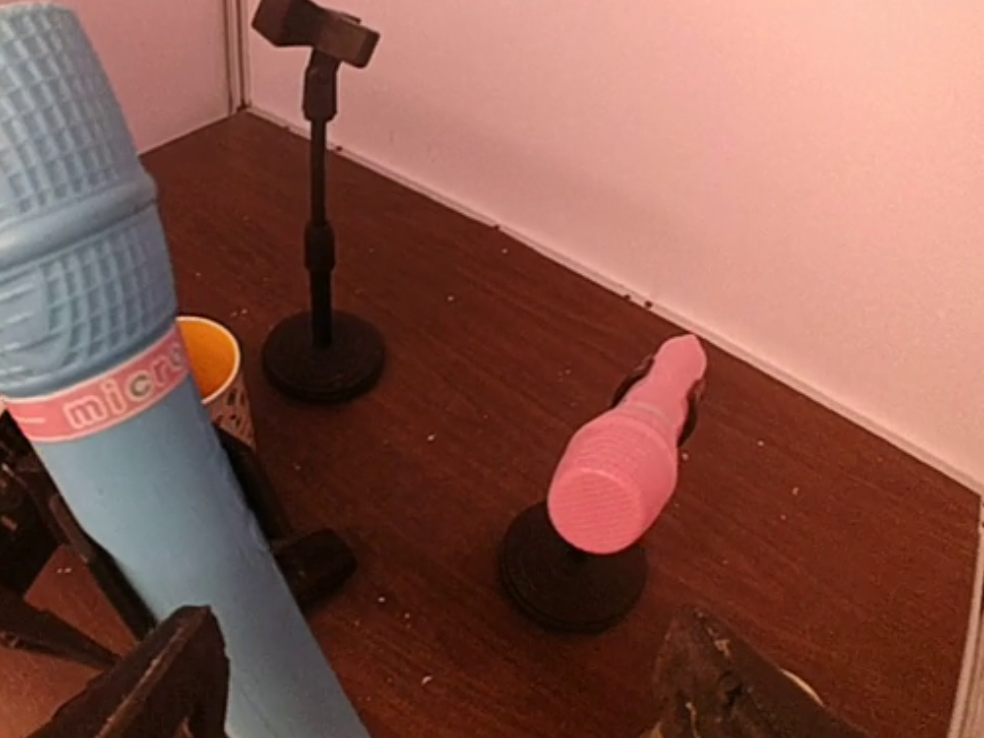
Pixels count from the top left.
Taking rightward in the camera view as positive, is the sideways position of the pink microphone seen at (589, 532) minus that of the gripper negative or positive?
positive

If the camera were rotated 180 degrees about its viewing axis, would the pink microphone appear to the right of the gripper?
no

